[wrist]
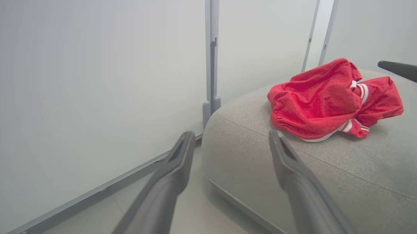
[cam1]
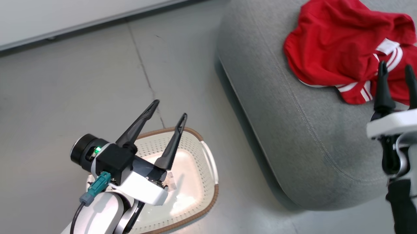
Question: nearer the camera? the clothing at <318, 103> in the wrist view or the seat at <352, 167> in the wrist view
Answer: seat

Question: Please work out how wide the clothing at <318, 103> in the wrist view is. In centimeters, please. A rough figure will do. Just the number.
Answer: 15

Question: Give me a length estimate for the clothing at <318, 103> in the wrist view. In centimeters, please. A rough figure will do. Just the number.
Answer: 28

